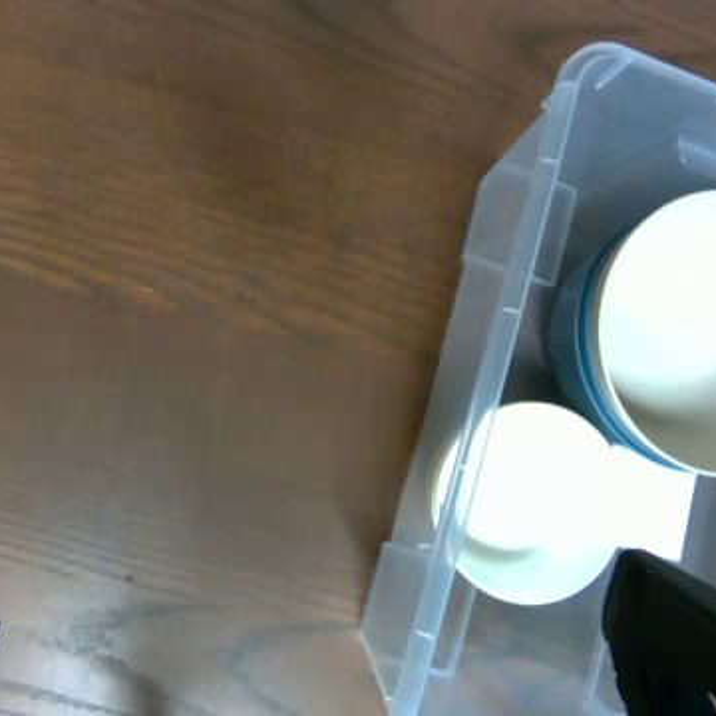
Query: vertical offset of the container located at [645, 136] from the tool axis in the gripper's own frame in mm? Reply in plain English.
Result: Should be 23mm up.
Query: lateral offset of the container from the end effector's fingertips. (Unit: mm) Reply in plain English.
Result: It comes to 219mm to the right.
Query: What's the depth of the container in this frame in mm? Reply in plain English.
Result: Depth: 386mm.
